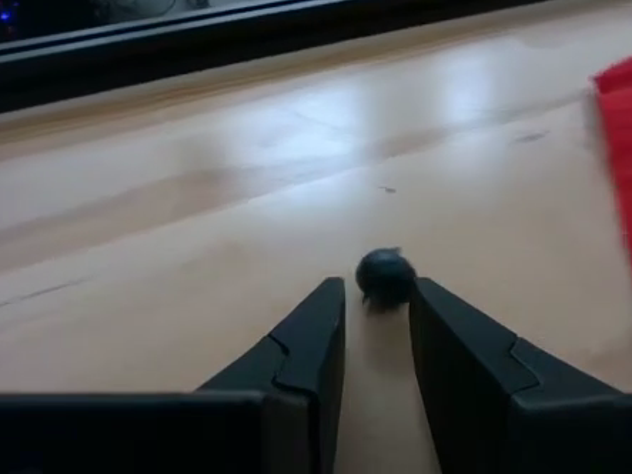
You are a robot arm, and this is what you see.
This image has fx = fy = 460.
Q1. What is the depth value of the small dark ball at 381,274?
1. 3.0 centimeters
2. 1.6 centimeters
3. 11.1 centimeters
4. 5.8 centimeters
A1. 3

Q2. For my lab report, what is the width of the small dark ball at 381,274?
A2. 1.4 centimeters.

